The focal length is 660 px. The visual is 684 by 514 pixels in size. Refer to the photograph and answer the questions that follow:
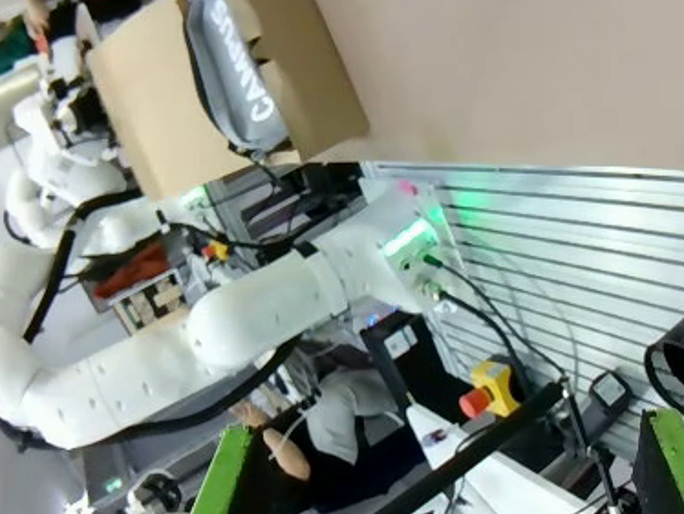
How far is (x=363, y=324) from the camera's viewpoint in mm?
2701

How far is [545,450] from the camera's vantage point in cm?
97.1

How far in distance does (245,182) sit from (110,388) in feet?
5.728

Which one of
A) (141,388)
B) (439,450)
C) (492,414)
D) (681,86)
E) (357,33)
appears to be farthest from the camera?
(439,450)

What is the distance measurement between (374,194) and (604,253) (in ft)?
1.610

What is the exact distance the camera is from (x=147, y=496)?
2.359m

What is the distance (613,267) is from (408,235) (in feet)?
1.154

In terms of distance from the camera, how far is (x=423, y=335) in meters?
2.427

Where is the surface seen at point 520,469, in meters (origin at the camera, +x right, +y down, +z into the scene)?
(0.263, 0.319, 0.940)

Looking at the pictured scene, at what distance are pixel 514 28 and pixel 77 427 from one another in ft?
2.483

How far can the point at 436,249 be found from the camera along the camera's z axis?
96.9 cm

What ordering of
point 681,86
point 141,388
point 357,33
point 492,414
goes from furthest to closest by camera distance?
point 492,414
point 141,388
point 357,33
point 681,86

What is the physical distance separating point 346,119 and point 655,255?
0.341 metres

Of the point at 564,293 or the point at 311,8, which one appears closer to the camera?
the point at 311,8

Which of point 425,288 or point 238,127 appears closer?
point 238,127

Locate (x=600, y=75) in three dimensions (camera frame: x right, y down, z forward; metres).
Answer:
(0.156, -0.112, 0.376)

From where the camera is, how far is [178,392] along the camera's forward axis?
2.903 ft

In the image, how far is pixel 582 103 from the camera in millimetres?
404

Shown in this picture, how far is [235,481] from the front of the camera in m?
0.122

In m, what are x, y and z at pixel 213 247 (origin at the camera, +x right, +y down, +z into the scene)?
(-0.514, -0.037, 2.623)

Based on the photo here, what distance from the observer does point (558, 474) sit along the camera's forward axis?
0.926 metres

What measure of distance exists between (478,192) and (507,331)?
231 millimetres

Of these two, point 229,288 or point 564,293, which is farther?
point 229,288
